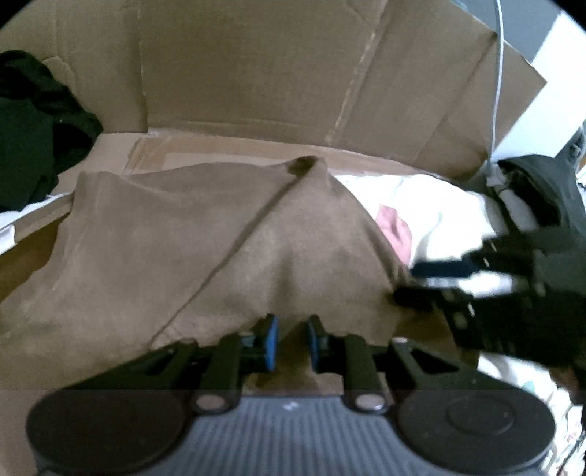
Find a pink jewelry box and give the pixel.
Not in this picture

How far are pixel x=83, y=282 and pixel x=138, y=289 from each other in cm?
~3.6 cm

tan garment visible? True or false?
True

